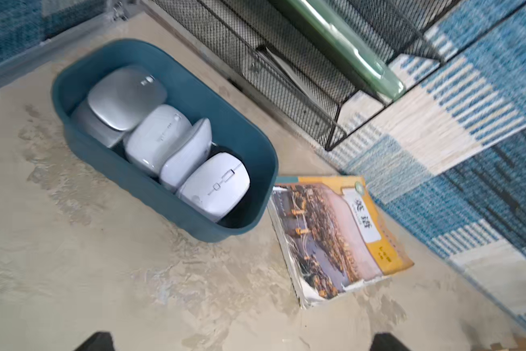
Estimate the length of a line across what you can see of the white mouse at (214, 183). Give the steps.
Physical size ≈ 5.9 cm
Edges: (197, 169), (237, 202)
Size in the image = √((237 - 197)² + (202 - 169)²) = 52 px
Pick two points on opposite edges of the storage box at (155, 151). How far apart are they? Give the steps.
Physical size ≈ 16.7 cm
Edges: (128, 191), (203, 83)
Size in the image = √((203 - 128)² + (191 - 83)²) = 131 px
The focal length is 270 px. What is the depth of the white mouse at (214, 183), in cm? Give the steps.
Distance = focal length × physical size / size in the image = 270 × 5.9 / 52 = 30.6 cm
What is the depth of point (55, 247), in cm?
24.9
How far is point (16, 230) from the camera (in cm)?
24.0
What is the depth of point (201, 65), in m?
0.480
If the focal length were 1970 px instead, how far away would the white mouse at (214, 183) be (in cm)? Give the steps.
Distance = focal length × physical size / size in the image = 1970 × 5.9 / 52 = 223.5 cm
